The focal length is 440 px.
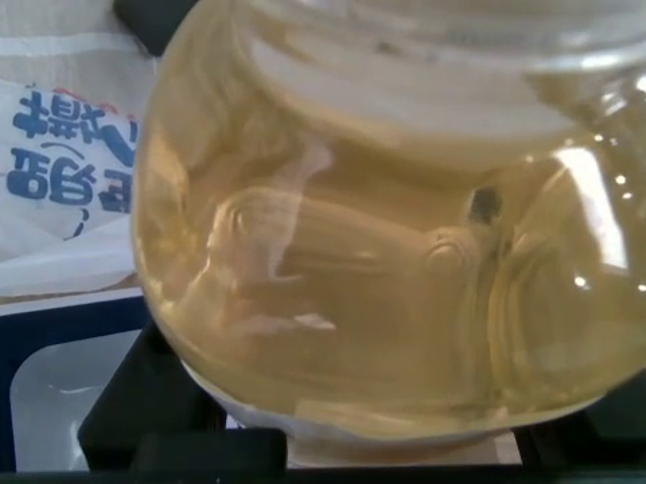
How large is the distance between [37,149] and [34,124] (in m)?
0.012

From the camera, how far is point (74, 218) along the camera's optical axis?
185 millimetres

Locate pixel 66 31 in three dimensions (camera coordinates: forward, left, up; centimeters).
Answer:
(21.1, 12.6, 10.4)

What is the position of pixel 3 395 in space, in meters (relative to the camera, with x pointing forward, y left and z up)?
(0.117, 0.087, -0.042)

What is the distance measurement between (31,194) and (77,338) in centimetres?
8.2

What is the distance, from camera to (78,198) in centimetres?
19.0

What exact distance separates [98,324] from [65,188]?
0.275 feet

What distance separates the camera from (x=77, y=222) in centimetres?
18.5

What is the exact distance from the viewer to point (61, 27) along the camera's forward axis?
0.691ft

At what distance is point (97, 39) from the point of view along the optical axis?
22.2 cm

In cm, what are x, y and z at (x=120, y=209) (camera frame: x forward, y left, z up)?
(20.3, 9.5, 1.5)

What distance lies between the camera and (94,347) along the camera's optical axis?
0.440ft

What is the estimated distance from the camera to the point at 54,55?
203 millimetres

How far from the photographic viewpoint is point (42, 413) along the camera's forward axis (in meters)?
0.122

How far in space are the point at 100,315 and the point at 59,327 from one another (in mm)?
11

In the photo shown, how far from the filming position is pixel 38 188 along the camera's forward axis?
18.0 centimetres
